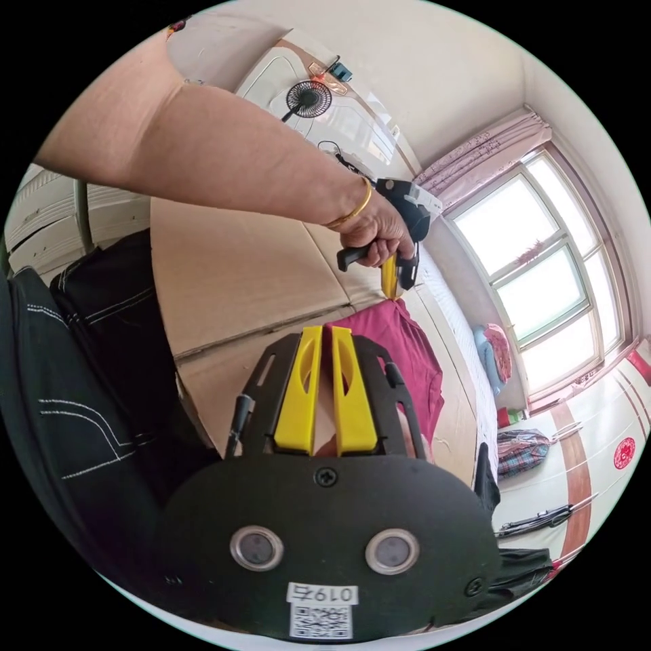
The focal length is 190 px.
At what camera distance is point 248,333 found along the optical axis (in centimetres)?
24.8

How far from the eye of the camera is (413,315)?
732mm

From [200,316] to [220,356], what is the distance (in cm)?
5.8

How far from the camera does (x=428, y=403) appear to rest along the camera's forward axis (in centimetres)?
42.7

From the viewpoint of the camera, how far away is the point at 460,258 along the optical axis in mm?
2565

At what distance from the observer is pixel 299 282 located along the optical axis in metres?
0.36

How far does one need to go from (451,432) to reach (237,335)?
0.79 metres

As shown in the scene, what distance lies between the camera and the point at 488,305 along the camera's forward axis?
8.017ft

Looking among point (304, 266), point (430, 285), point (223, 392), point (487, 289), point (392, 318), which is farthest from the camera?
point (487, 289)

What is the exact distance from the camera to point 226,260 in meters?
0.27

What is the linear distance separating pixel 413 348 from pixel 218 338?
509 millimetres

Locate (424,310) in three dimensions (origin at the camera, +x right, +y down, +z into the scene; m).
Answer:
(0.523, -0.102, 0.903)

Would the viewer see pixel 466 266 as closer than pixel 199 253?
No

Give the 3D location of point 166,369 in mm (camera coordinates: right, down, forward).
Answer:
(-204, 51, 188)

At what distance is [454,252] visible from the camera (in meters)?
2.59

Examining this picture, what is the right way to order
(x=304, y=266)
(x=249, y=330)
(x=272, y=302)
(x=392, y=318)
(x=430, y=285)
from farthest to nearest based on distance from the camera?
(x=430, y=285) → (x=392, y=318) → (x=304, y=266) → (x=272, y=302) → (x=249, y=330)

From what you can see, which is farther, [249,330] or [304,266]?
[304,266]

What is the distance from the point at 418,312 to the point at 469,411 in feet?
2.22

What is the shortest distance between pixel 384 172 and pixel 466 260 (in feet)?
6.31

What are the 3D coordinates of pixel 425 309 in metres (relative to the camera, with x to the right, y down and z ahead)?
(0.540, -0.112, 0.924)

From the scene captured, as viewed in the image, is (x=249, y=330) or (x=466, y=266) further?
(x=466, y=266)

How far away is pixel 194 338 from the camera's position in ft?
0.65

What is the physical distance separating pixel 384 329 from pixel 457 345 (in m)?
1.07
